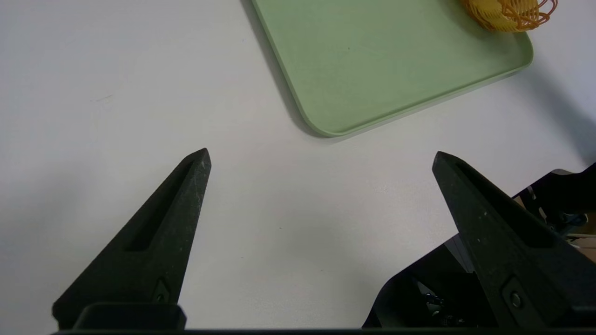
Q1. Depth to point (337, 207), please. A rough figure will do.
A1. Maybe 0.28 m.

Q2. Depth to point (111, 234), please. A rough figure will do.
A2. Maybe 0.21 m.

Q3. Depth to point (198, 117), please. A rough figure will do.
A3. Maybe 0.25 m.

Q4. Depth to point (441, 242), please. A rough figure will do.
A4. Maybe 0.31 m.

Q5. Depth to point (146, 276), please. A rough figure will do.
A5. Maybe 0.07 m.

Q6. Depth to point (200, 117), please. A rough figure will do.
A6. Maybe 0.25 m.

